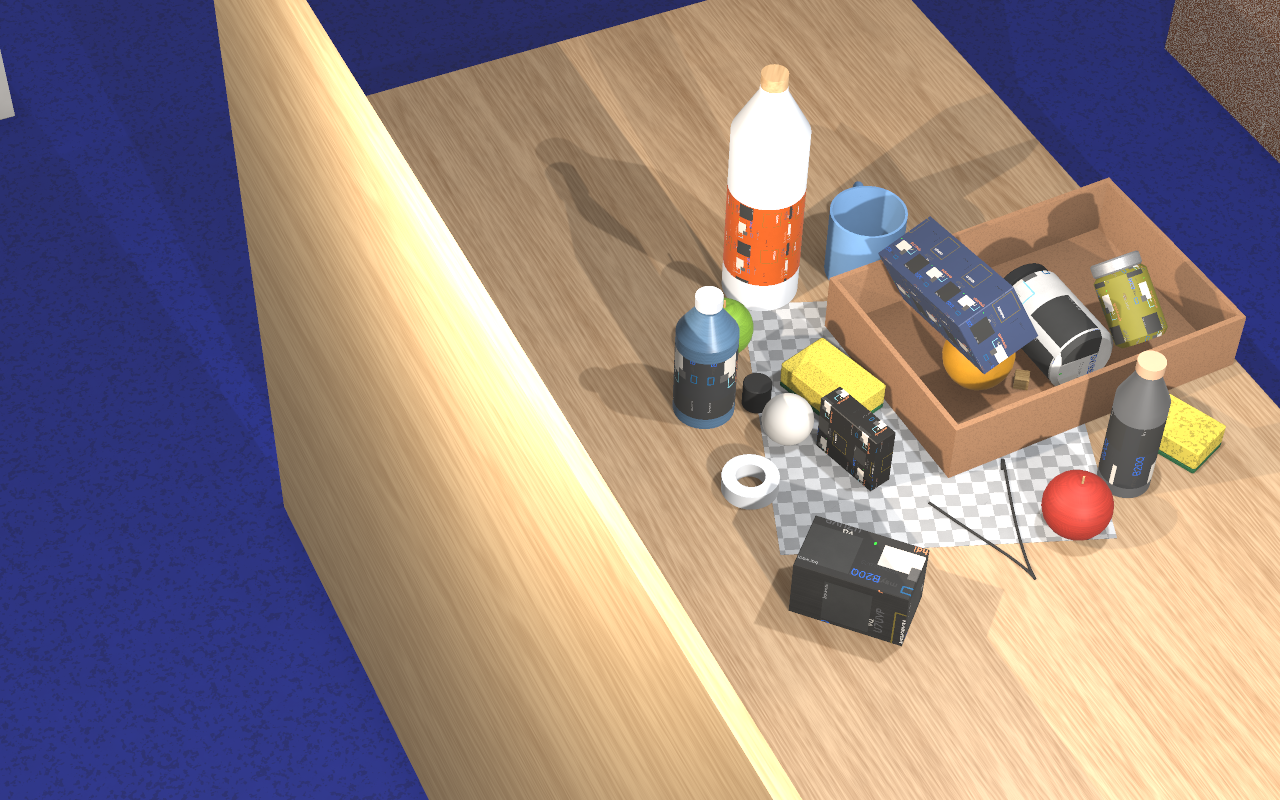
What's the depth to the bottle at pixel x=705, y=362 in meters?
=> 2.53 m.
How far does the spot at pixel x=1142, y=472 lie from the point of view of this shot in meters?
=> 2.52 m.
Please tell me the depth of the jar at pixel x=1059, y=326 as seen from the camera. In meters, please.
=> 2.61 m.
I wonder if the spot at pixel x=257, y=391 is further away from the camera than the spot at pixel x=892, y=369. Yes or no?
=> Yes.
How far from the camera would you say the box at pixel x=858, y=580 is in meters?
=> 2.36 m.
I want to know how far the jar at pixel x=1059, y=326 is from the box at pixel x=858, y=580. In meters, please.
=> 0.43 m.
How far away from the viewer does the spot at pixel x=97, y=794 sit in meters?
=> 3.11 m.
What is the distance between the camera and the spot at pixel x=884, y=612 in meters?
=> 2.38 m.
